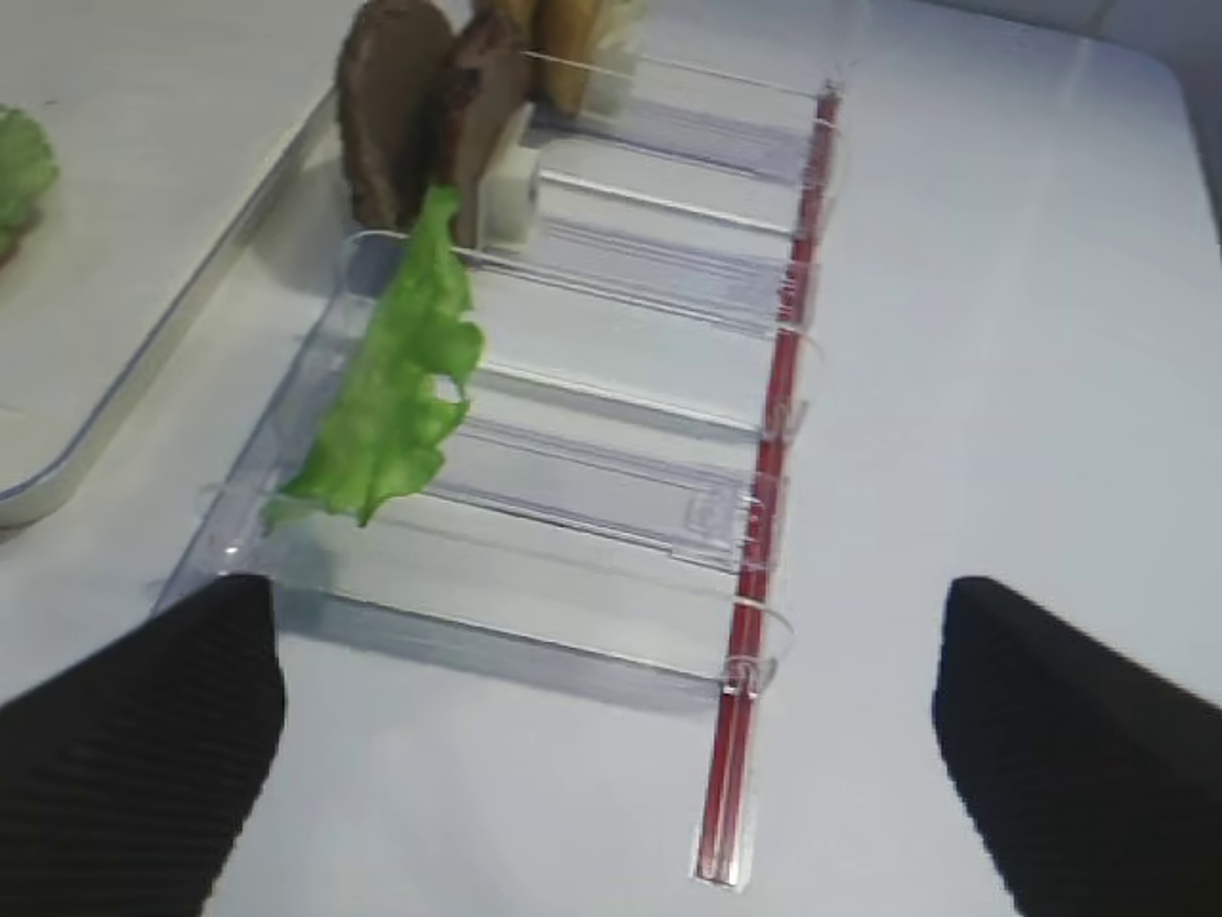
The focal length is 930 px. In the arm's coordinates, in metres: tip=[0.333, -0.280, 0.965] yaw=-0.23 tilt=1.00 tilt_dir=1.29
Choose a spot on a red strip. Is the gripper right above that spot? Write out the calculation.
Red strip: at (753, 577)
Going straight down, the gripper lands at: (568, 906)
Gap right in the picture ≈ 0.060 m
Gap up in the picture ≈ 0.101 m
Picture right, in the arm's axes = (cos(yaw), sin(yaw)) = (cos(-0.23), sin(-0.23)) = (0.974, -0.228)
Picture up, in the arm's axes = (-sin(yaw), cos(yaw)) = (0.228, 0.974)
Move = gap right × picture right + gap up × picture up = 0.060 × (0.974, -0.228) + 0.101 × (0.228, 0.974) = (0.081, 0.085) m
Goal = tip + move = (0.333, -0.280) + (0.081, 0.085) = (0.414, -0.195) m
Length of the move = √(0.081² + 0.085²) = 0.117 m
Lined up (within 0.02 m)? 0.117 ≥ 0.02, so no
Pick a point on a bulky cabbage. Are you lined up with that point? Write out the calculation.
Bulky cabbage: at (392, 383)
Going straight down, the gripper lands at: (568, 906)
Gap right in the picture ≈ -0.055 m
Gap up in the picture ≈ 0.122 m
Picture right, in the arm's axes = (cos(yaw), sin(yaw)) = (cos(-0.23), sin(-0.23)) = (0.974, -0.228)
Picture up, in the arm's axes = (-sin(yaw), cos(yaw)) = (0.228, 0.974)
Move = gap right × picture right + gap up × picture up = -0.055 × (0.974, -0.228) + 0.122 × (0.228, 0.974) = (-0.026, 0.131) m
Goal = tip + move = (0.333, -0.280) + (-0.026, 0.131) = (0.307, -0.149) m
Length of the move = √((-0.026)² + 0.131²) = 0.134 m
Lined up (within 0.02 m)? 0.134 ≥ 0.02, so no
